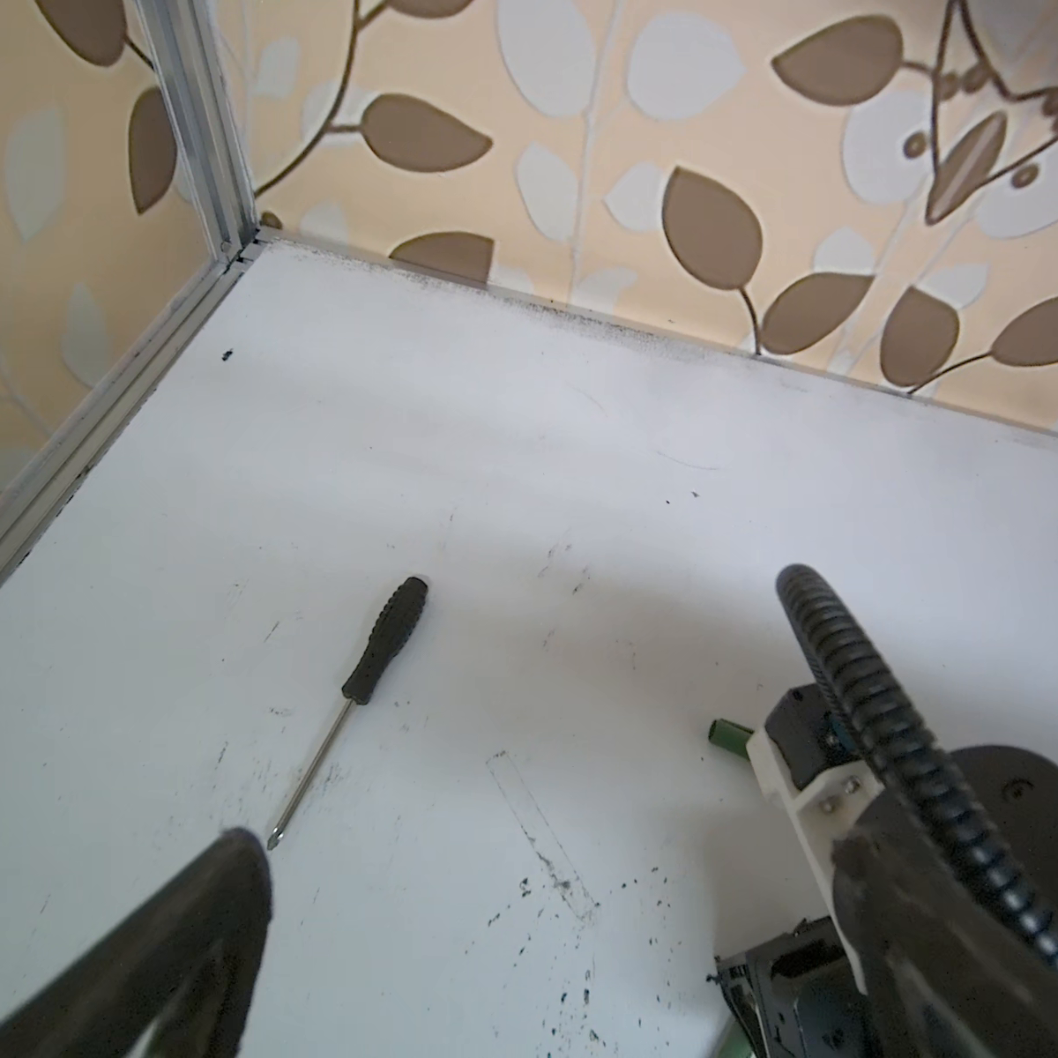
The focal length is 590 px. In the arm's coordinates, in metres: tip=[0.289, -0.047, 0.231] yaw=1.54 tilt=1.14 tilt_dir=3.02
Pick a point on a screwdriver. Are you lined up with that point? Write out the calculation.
Screwdriver: at (376, 655)
Where the gripper would land, going straight down: (456, 971)
Offset right in the picture ≈ -0.058 m
Offset up in the picture ≈ 0.132 m
Picture right, in the arm's axes = (cos(yaw), sin(yaw)) = (cos(1.54), sin(1.54)) = (0.031, 1.000)
Picture up, in the arm's axes = (-sin(yaw), cos(yaw)) = (-1.000, 0.031)
Move = offset right × picture right + offset up × picture up = -0.058 × (0.031, 1.000) + 0.132 × (-1.000, 0.031) = (-0.134, -0.054) m
Target = tip + move = (0.289, -0.047) + (-0.134, -0.054) = (0.155, -0.101) m
Length of the move = √((-0.134)² + (-0.054)²) = 0.144 m
Lined up (within 0.02 m)? 0.144 ≥ 0.02, so no
